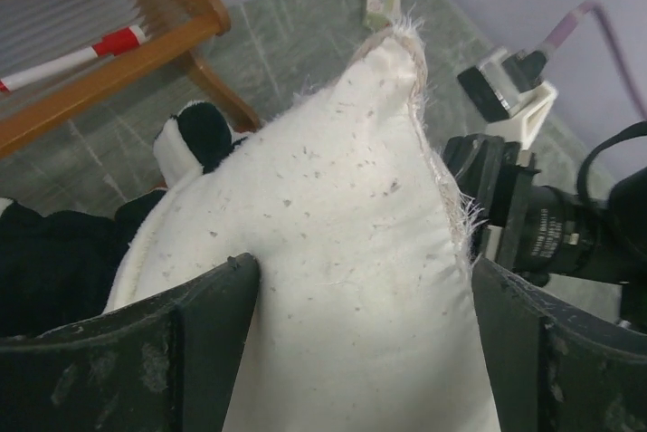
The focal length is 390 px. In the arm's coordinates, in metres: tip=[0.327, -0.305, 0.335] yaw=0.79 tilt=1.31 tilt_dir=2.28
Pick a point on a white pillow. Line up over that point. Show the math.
White pillow: at (329, 198)
Going straight down, the gripper lands at: (295, 342)
Offset right in the image: about -0.016 m (as if seen from straight overhead; perspective puts the point's pixel right of the landing spot)
Offset up in the image: about 0.019 m
Image right, in the arm's axes = (cos(yaw), sin(yaw)) = (cos(0.79), sin(0.79)) = (0.704, 0.710)
Image up, in the arm's axes = (-sin(yaw), cos(yaw)) = (-0.710, 0.704)
Move = offset right * image right + offset up * image up = -0.016 * (0.704, 0.710) + 0.019 * (-0.710, 0.704) = (-0.025, 0.002) m
Target = tip + move = (0.327, -0.305) + (-0.025, 0.002) = (0.302, -0.303) m
Length of the move = sqrt((-0.025)^2 + 0.002^2) = 0.025 m
Lined up already (within 0.02 m)? 0.025 >= 0.02, so no
